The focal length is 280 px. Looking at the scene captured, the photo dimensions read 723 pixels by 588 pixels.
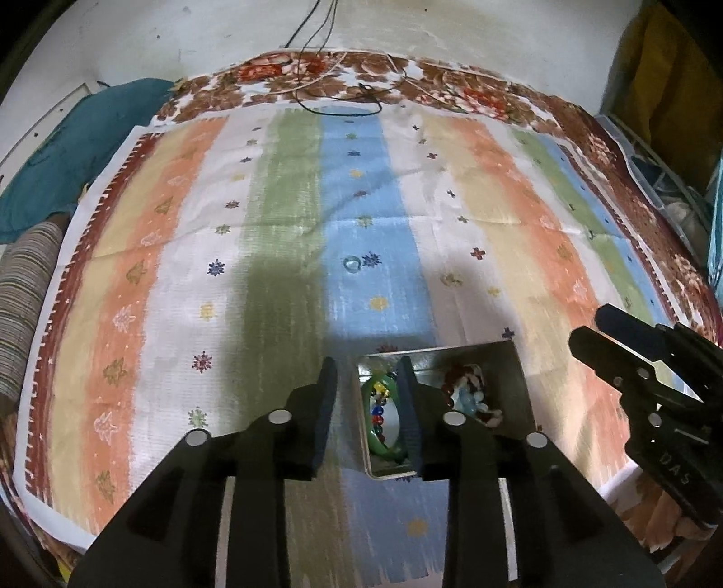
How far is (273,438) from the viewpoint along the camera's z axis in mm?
71

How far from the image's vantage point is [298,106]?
52.6 cm

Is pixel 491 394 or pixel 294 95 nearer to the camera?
pixel 491 394

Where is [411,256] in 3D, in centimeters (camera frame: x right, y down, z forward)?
(5.5, -5.0, 33.1)

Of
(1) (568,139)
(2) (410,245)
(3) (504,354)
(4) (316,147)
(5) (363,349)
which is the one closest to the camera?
(3) (504,354)

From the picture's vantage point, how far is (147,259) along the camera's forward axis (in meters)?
0.288

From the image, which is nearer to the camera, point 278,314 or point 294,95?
point 278,314

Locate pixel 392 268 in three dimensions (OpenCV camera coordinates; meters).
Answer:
(0.030, -0.034, 0.321)

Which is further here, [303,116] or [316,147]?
[303,116]

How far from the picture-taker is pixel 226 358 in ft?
0.797

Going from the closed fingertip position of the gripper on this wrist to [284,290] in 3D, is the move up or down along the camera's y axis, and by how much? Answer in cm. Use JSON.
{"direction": "up", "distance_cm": 4.3}

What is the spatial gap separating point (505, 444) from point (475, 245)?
1.053ft

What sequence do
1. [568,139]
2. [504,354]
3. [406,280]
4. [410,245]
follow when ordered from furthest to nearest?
[568,139] > [410,245] > [406,280] > [504,354]

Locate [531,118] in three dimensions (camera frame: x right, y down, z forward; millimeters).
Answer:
(532, -579, 641)

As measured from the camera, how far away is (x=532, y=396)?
252mm

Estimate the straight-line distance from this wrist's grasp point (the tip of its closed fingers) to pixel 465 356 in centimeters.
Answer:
13.7

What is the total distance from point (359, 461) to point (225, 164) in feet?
1.563

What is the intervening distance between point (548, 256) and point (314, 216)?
356 millimetres

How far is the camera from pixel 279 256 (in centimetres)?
31.3

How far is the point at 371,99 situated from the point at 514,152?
37.4 centimetres

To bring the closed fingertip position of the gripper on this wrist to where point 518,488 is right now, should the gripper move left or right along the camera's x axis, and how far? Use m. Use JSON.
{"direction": "right", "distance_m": 0.042}

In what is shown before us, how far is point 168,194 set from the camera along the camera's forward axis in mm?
354

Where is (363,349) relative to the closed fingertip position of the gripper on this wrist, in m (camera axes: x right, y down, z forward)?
(-0.003, 0.016, 0.138)

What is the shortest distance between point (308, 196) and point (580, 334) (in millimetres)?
360

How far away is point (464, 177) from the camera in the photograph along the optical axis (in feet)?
1.408

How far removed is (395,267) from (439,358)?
0.132 m

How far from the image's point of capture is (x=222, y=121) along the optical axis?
0.475 m
